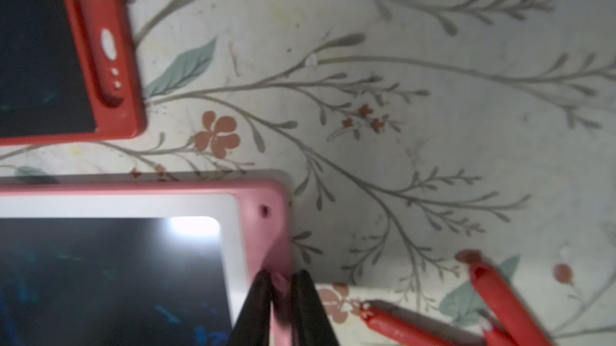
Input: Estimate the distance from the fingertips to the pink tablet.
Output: Roughly 3.2 in.
